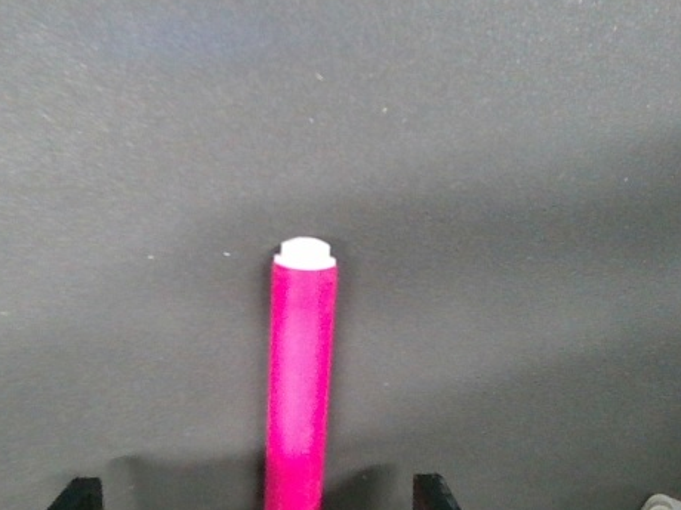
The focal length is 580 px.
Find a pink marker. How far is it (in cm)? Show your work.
Position in the image: (301, 413)
Edge pixels: (267, 441), (326, 445)
Size in the image = sqrt((326 - 267)^2 + (445 - 441)^2) = 59 px
True size: about 1.6 cm
Distance = focal length * true size / size in the image = 580 * 1.6 / 59 = 15.7 cm
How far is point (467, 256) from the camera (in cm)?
14.9
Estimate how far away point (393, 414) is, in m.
0.159
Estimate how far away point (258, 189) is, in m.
0.144
